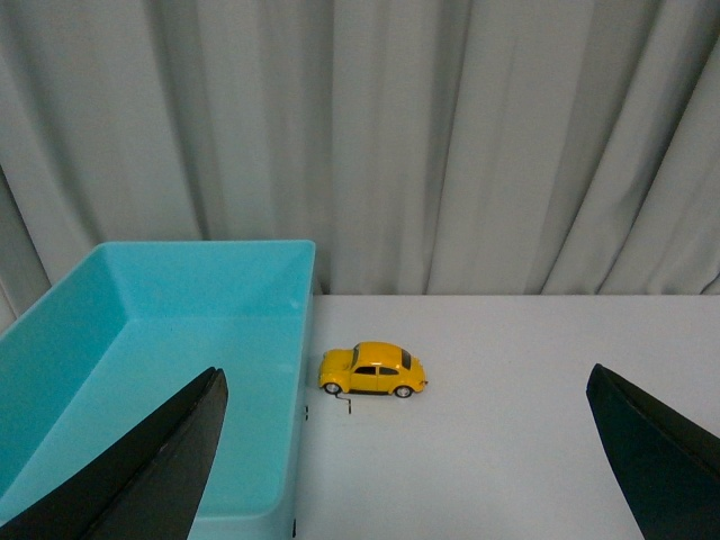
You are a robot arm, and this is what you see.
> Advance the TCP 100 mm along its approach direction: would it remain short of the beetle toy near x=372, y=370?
Yes.
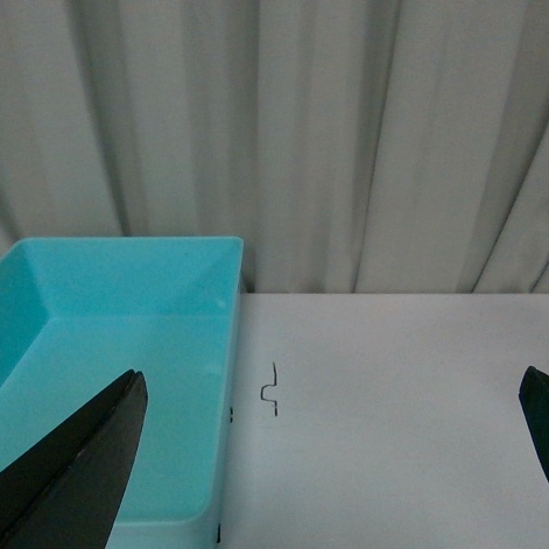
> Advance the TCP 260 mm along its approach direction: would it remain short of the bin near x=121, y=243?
Yes.
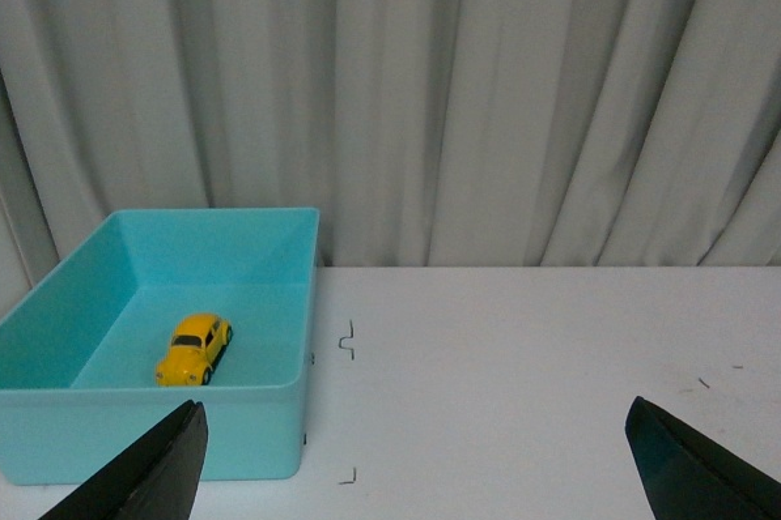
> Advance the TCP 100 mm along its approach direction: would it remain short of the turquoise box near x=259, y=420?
Yes.
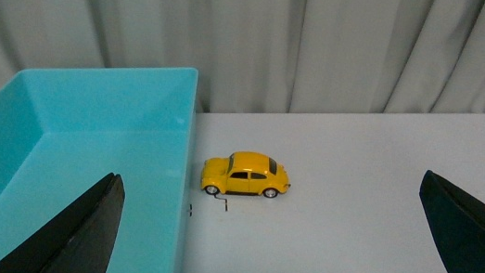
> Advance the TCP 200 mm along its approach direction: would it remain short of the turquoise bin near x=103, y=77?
Yes.
